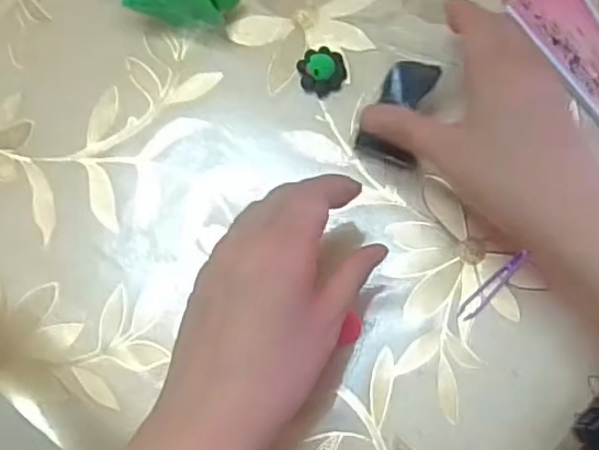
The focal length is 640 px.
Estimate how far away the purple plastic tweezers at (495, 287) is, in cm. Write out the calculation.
Edge pixels: (524, 253), (460, 320)
Actual size across the view ≈ 5.6 cm
Apparent size = √((524 − 460)² + (320 − 253)²) = 93 px
Depth = focal length × actual size / apparent size = 640 × 5.6 / 93 = 38.5 cm
